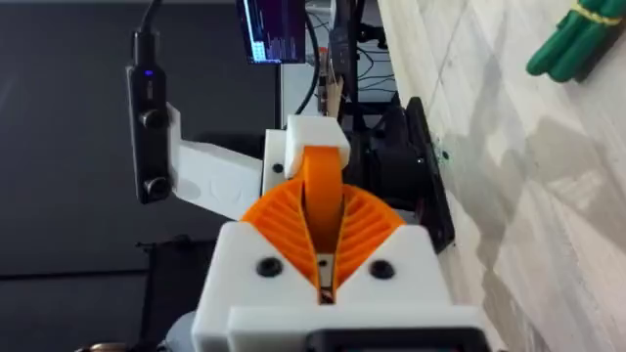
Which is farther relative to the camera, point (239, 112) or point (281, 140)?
point (239, 112)

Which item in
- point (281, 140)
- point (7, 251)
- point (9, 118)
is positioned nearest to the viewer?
point (281, 140)

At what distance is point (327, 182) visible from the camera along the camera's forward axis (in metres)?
0.18

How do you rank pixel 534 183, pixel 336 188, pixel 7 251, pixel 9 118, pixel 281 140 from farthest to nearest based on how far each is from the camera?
pixel 9 118
pixel 7 251
pixel 281 140
pixel 534 183
pixel 336 188

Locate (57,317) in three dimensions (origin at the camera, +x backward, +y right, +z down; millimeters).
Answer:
(-1799, -1310, 740)

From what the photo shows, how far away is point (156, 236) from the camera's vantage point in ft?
6.36

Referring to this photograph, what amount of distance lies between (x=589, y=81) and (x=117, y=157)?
224.5 cm

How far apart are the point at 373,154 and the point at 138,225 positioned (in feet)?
6.13

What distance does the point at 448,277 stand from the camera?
402 mm

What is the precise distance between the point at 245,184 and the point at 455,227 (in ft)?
0.75

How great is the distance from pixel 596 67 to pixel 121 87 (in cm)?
241.6

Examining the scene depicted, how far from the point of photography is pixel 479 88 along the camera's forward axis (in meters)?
0.33

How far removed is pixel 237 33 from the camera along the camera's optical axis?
2.28m

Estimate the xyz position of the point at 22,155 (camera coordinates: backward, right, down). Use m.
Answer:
(-2.022, -1.672, -0.084)

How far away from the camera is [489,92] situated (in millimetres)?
316

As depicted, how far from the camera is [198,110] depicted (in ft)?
6.96

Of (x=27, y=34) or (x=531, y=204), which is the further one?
(x=27, y=34)

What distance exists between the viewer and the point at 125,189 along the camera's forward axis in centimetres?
199.7

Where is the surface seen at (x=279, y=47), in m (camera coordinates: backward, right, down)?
(-1.865, -0.198, -0.644)

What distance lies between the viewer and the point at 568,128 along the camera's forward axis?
0.745ft

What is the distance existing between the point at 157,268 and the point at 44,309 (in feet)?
2.08

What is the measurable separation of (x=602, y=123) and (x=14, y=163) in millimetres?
2597

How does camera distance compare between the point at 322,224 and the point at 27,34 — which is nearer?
the point at 322,224
